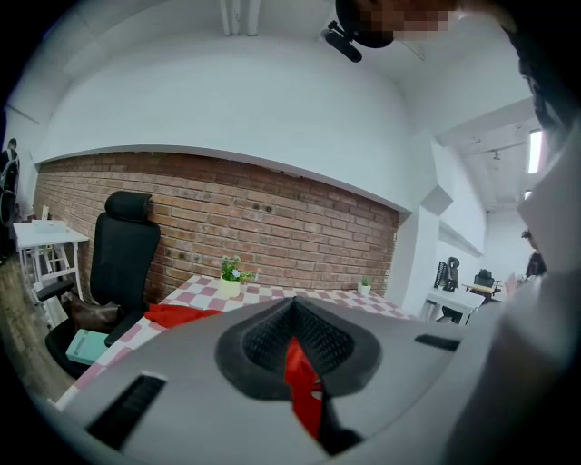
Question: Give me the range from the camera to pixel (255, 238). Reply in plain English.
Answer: Somewhere near 75.6 centimeters.

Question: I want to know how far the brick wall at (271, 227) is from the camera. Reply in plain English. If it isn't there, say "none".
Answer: I'd say 77.6 centimeters.

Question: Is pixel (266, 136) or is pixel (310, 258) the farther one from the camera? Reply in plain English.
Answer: Pixel (310, 258) is farther.

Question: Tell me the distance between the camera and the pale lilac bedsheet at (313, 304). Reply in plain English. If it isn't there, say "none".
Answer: none

